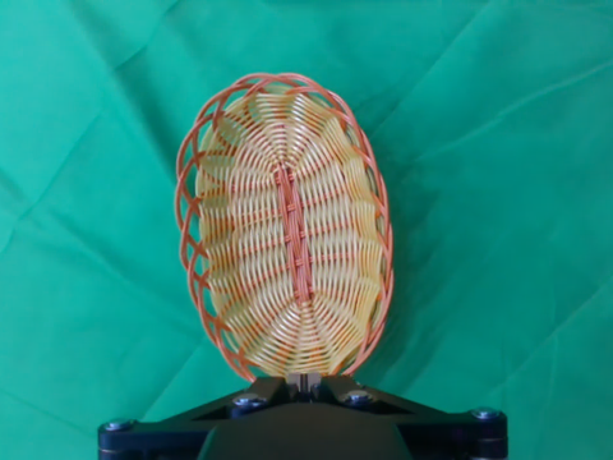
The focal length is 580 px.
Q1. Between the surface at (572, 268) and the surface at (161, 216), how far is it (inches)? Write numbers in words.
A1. twelve inches

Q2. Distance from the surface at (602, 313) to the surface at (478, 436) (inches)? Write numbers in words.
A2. twelve inches

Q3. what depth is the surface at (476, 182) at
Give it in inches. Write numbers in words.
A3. fifteen inches

